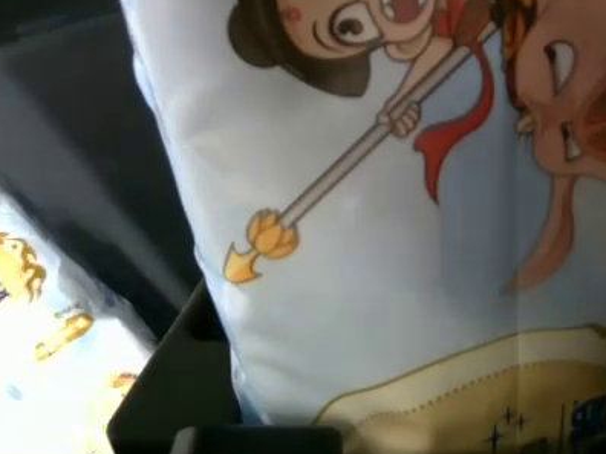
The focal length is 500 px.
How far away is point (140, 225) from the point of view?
325 mm

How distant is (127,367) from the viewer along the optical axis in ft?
0.579

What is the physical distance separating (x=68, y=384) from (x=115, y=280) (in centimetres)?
13.9

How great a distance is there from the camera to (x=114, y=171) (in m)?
0.344

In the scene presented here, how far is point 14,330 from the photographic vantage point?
0.177 m

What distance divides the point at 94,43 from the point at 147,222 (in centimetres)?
18.2

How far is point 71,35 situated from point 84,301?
311 millimetres

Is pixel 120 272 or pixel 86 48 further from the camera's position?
pixel 86 48

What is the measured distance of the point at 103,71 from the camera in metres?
0.397

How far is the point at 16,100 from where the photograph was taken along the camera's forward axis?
14.72 inches

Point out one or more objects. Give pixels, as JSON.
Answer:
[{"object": "cartoon-printed tissue pack", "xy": [443, 227]}]

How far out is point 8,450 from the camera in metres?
0.157

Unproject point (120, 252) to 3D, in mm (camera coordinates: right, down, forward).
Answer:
(-107, 15, 313)

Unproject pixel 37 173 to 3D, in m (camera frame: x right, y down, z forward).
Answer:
(-0.167, -0.035, 0.338)

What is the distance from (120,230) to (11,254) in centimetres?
12.6

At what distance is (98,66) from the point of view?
1.308 feet

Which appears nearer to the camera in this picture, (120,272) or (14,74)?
(120,272)

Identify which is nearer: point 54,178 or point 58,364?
point 58,364
